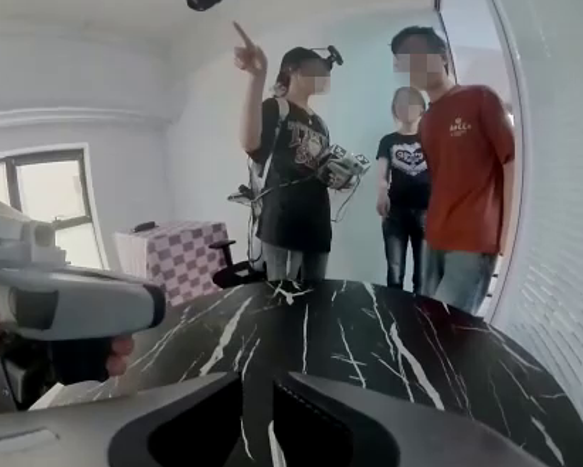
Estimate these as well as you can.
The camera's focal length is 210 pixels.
Distance of the point at column 173, row 271 from the lens? Reply in plain English.
1.26 metres, roughly.

From this vantage point, how far off is the point at column 280, row 291? Reply in plain English.
Maybe 0.55 metres.

Quick one: depth of the point at column 202, row 148? Reply in plain English.
The camera is 2.33 metres from the point at column 202, row 148.

Compute the depth of the point at column 190, row 311 in camera coordinates. Reply in plain English.
0.45 metres from the camera.

What depth does the camera see the point at column 399, row 215 at? Reply in plain English.
The depth is 1.27 metres.

From this vantage point, how far off is the point at column 124, row 98? Reply in plain English.
The depth is 2.01 metres.

The point at column 165, row 236: less than 0.6 metres from camera? True or false?
False

